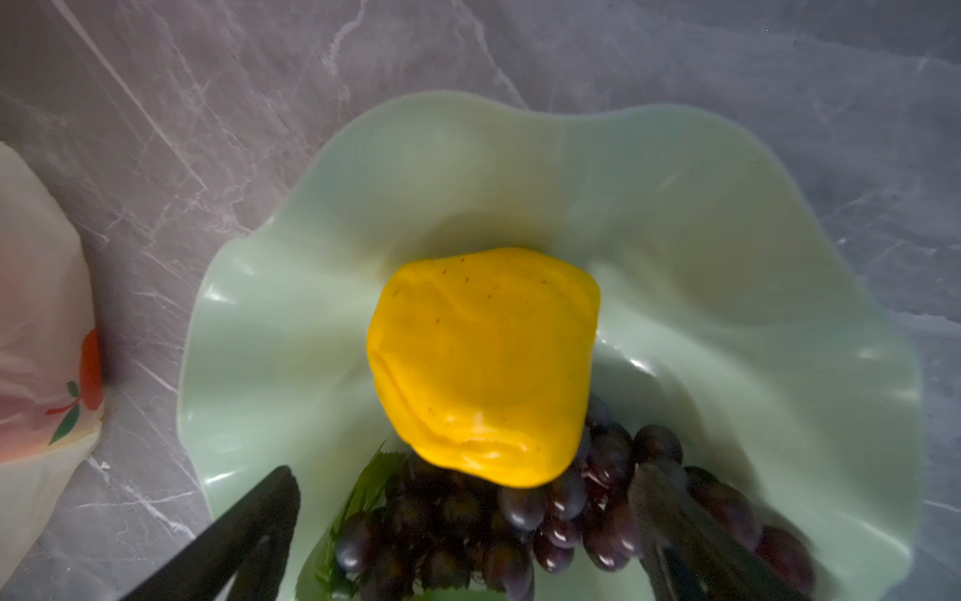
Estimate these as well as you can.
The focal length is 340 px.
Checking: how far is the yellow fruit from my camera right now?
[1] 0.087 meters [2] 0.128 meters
[1]
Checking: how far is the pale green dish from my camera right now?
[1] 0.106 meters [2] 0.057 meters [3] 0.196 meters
[1]
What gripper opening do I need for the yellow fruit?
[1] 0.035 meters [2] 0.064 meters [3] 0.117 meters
[2]
